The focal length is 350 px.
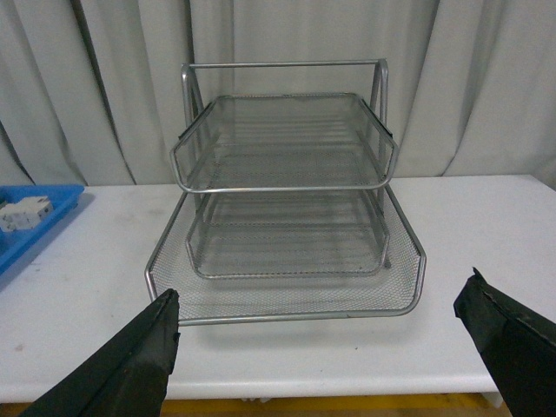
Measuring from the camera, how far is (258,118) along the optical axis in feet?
2.179

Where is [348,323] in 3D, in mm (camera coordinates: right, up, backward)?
(85, -135, -419)

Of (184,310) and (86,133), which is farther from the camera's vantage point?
(86,133)

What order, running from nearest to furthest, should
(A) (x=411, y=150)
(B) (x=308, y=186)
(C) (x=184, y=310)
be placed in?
(C) (x=184, y=310), (B) (x=308, y=186), (A) (x=411, y=150)

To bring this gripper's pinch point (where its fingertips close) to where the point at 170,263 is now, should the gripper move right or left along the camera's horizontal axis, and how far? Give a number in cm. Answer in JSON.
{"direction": "left", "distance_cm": 12.4}

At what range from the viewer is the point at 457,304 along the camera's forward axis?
4.12 inches

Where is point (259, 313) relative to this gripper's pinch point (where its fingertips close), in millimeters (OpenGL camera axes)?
(-25, -70, -217)

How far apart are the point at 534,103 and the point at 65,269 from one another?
0.856 meters

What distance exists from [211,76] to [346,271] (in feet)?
1.351

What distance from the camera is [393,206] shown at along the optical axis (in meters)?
0.402

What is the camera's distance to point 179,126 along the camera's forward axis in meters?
0.654

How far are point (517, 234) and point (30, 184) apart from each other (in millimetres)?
957

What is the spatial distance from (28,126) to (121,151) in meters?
0.175

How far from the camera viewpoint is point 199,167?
48.2cm

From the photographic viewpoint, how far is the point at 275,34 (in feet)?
1.899

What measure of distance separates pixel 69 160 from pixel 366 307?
2.219 ft

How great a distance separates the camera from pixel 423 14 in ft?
1.822

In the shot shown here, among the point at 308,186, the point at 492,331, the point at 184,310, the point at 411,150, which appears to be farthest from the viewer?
the point at 411,150

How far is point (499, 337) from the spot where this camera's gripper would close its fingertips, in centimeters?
5.0

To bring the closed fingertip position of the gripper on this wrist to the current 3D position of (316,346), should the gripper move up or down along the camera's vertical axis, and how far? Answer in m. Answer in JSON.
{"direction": "down", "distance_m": 0.129}

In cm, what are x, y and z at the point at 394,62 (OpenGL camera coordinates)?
(20.1, 25.9, -59.2)

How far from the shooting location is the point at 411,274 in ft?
1.071

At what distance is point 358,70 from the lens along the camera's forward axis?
0.607 meters

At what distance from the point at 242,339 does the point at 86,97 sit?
52.3 centimetres

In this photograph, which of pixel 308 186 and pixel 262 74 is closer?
pixel 308 186

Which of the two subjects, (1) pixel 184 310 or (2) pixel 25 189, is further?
(2) pixel 25 189

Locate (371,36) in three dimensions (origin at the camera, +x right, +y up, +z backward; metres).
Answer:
(0.156, 0.295, -0.577)
